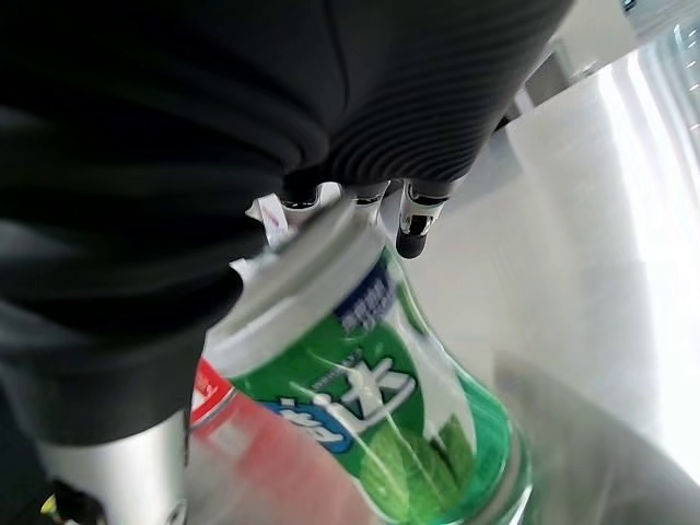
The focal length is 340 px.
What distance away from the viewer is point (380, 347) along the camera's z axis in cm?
9.4

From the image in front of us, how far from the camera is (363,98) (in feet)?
0.220

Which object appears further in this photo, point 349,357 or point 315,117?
point 349,357

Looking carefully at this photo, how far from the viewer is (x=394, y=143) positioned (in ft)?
0.276

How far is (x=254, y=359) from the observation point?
0.295 feet

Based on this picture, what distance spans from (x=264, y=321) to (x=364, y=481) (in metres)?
0.058

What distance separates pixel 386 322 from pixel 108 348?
6.5 cm

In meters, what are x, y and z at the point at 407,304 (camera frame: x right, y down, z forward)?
(0.022, 0.007, 0.101)

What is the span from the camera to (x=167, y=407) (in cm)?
6.8

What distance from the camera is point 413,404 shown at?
97 mm

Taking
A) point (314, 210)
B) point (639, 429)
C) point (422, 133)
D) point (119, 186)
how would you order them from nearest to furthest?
1. point (119, 186)
2. point (422, 133)
3. point (314, 210)
4. point (639, 429)

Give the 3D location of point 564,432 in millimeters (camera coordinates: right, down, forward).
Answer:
(143, 95, 214)

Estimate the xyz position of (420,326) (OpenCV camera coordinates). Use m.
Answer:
(0.026, 0.014, 0.101)

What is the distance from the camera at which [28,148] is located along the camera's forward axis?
42 mm

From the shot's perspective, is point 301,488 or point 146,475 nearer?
point 146,475

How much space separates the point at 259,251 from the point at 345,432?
0.058m

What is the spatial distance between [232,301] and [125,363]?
2.0 cm

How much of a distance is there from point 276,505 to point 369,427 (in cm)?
14.5

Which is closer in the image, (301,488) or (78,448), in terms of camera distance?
(78,448)

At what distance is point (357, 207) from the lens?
0.332ft

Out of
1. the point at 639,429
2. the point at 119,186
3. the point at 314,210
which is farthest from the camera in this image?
the point at 639,429

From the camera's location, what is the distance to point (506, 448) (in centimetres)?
11.1
